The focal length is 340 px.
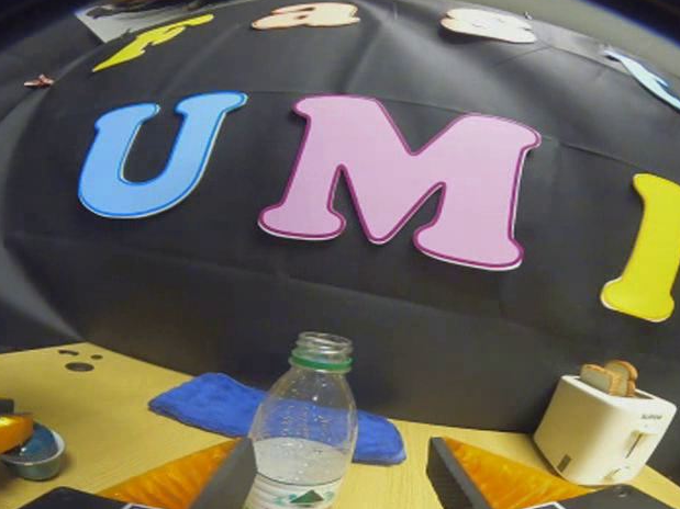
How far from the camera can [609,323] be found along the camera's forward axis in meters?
0.427

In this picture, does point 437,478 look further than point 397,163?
No

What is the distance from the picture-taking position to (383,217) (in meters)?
0.468

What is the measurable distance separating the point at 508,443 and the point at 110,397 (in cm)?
63.4

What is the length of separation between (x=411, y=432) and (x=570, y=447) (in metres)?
0.266

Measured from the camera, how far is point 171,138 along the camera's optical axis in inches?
19.70

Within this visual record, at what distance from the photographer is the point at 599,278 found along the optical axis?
43.0 centimetres

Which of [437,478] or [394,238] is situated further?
[394,238]

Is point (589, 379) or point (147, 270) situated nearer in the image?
point (589, 379)

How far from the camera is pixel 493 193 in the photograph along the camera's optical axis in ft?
1.475

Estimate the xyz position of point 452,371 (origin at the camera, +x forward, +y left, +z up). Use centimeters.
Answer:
(46.9, -17.7, -19.9)

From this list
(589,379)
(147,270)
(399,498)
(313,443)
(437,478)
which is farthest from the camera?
(147,270)

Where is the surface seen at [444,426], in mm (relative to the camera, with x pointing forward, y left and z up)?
(473, -182, -320)

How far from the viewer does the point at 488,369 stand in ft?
1.514

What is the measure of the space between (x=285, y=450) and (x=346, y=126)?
0.474m

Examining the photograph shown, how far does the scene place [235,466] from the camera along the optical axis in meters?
0.096

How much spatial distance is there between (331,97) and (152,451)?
1.944 ft

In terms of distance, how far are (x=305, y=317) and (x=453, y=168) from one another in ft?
1.110

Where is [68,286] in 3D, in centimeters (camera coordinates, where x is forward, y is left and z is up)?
(48.8, 54.2, -2.2)

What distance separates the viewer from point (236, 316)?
1.644ft

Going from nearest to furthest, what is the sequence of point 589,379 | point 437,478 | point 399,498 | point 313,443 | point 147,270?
point 437,478 < point 313,443 < point 399,498 < point 589,379 < point 147,270

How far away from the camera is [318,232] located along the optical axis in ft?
1.568

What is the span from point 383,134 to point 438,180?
11.2 centimetres
